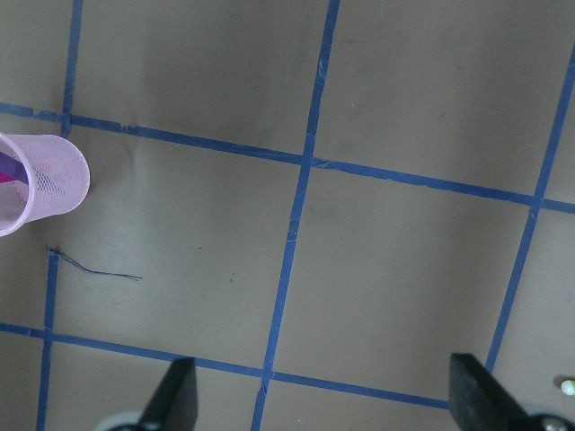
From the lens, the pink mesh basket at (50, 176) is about 36.4 cm away.
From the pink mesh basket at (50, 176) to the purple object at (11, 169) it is 3.4 cm.
